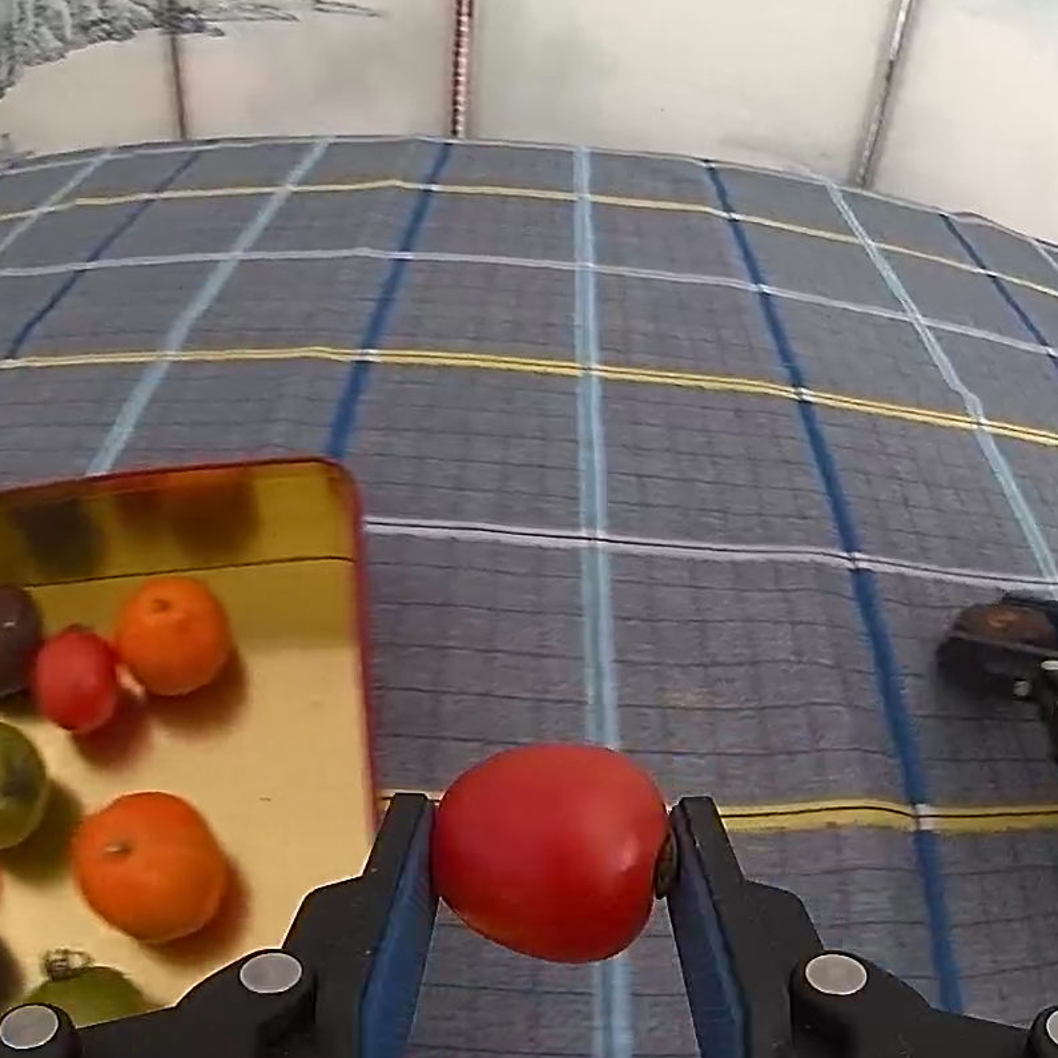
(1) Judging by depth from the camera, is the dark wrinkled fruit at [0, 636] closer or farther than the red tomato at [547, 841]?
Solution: farther
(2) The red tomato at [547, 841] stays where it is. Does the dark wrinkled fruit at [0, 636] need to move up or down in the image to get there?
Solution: down
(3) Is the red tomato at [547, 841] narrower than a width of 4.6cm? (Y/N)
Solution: Y
